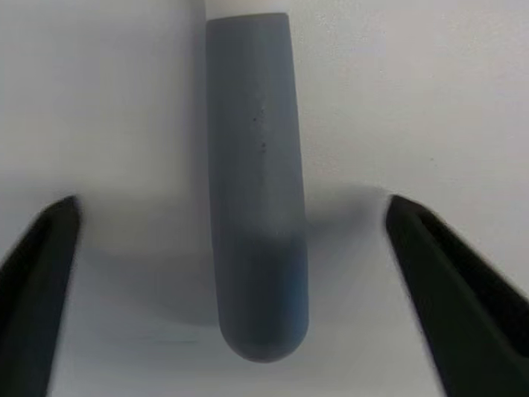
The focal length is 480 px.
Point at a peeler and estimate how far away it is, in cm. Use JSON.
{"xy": [256, 185], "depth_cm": 10.8}
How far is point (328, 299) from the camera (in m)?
0.143
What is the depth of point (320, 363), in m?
0.153
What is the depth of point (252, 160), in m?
0.107
